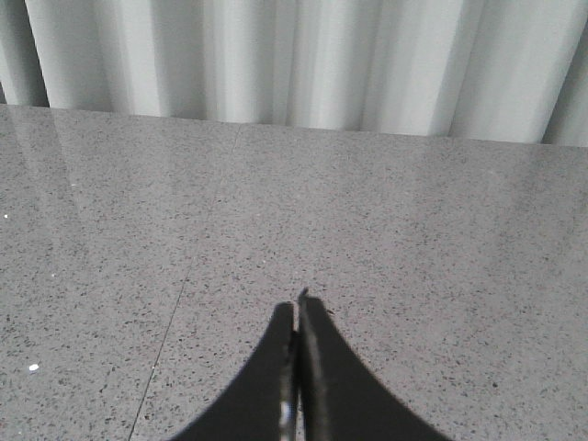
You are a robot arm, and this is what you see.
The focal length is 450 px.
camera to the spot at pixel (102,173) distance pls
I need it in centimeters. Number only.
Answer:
52.1
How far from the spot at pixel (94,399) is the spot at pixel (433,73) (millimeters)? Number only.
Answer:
557
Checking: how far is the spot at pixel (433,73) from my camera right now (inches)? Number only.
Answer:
24.7
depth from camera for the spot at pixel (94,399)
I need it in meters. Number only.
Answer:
0.293
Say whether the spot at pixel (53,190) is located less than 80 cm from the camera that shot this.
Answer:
yes
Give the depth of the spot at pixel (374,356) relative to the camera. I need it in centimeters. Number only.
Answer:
33.4
